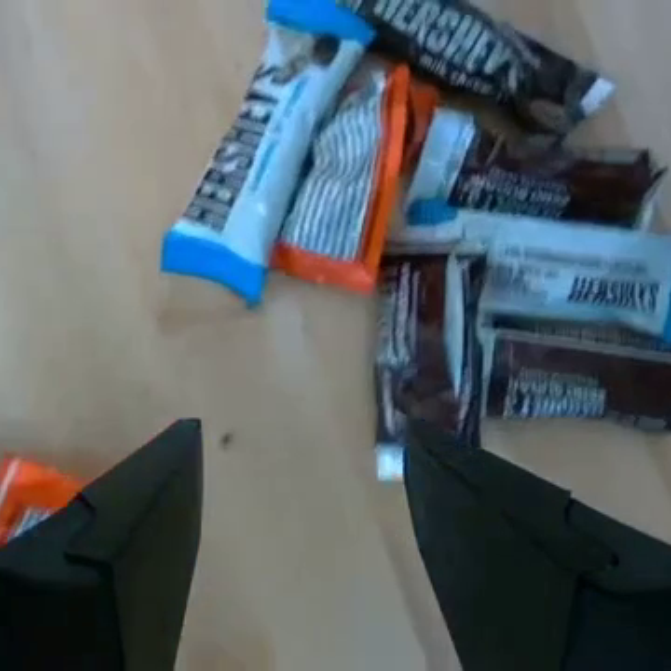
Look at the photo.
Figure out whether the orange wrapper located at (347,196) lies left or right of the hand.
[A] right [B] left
[A] right
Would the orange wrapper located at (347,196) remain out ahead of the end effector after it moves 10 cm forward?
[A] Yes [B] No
[B] No
